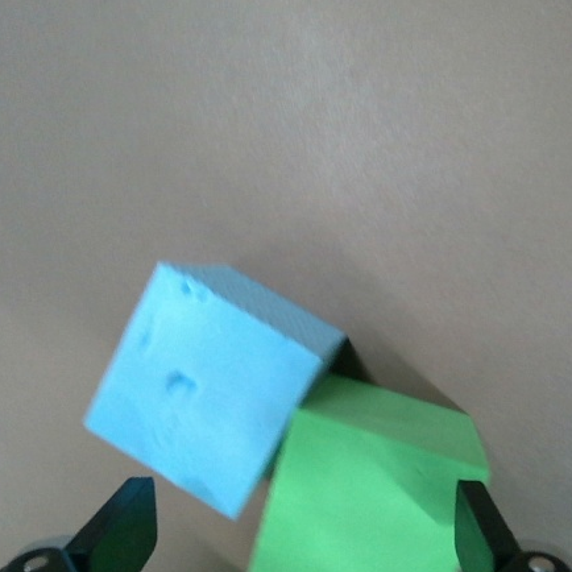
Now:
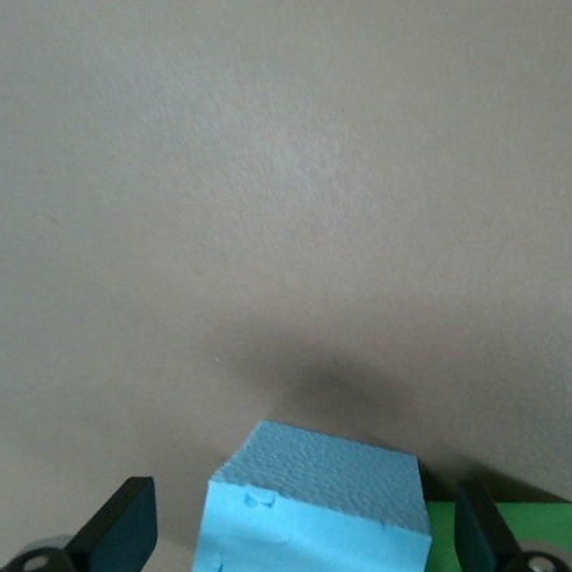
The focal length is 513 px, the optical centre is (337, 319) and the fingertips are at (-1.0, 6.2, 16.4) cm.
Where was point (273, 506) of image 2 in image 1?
[203, 299]
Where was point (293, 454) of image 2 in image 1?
[239, 286]
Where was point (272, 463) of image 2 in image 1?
[218, 281]
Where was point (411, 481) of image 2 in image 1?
[330, 338]
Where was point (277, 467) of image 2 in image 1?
[220, 284]
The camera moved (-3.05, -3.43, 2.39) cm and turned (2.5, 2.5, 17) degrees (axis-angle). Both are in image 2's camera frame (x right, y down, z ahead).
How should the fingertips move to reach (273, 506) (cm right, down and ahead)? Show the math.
In image 1: (203, 299)
Lens distortion: small
Corrected for the turn = (203, 299) rotated by (-2.5, -2.5, -17) degrees = (182, 365)
Disparity in y = 365 - 506 = -141 px
Pixels from centre = 365 - 319 = 46 px
Depth = (focal length × move down - pixels from centre × move ahead) / disparity = (513 × (-3.43) - 46 × 2.39) / (-141) = (-1759.59 - 109.94) / (-141) = -1869.53 / (-141) = 13.3 cm
Right of the camera = (x - centre x) × depth / focal length = (273 - 337) × 13.3 / 513 = -1.7 cm
Down from the camera = (y - centre y) × depth / focal length = (506 - 319) × 13.3 / 513 = 4.8 cm
From the fingertips = (right, down, depth) - fingertips = (-1.7, 4.8, 13.3) - (-1.0, 6.2, 16.4) = (-0.7, -1.4, -3.1) cm
Is that point where the fingertips would close? maybe
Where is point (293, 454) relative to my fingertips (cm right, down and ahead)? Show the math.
In image 1: (239, 286)
Lens distortion: small
Corrected for the turn = (239, 286) rotated by (-2.5, -2.5, -17) degrees = (214, 342)
Disparity in y = 342 - 454 = -112 px
Pixels from centre = 342 - 319 = 23 px
Depth = (focal length × move down - pixels from centre × move ahead) / disparity = (513 × (-3.43) - 23 × 2.39) / (-112) = (-1759.59 - 54.97) / (-112) = -1814.56 / (-112) = 16.2 cm
Right of the camera = (x - centre x) × depth / focal length = (293 - 337) × 16.2 / 513 = -1.4 cm
Down from the camera = (y - centre y) × depth / focal length = (454 - 319) × 16.2 / 513 = 4.3 cm
From the fingertips = (right, down, depth) - fingertips = (-1.4, 4.3, 16.2) - (-1.0, 6.2, 16.4) = (-0.4, -1.9, -0.2) cm
Is that point where the fingertips would close? no
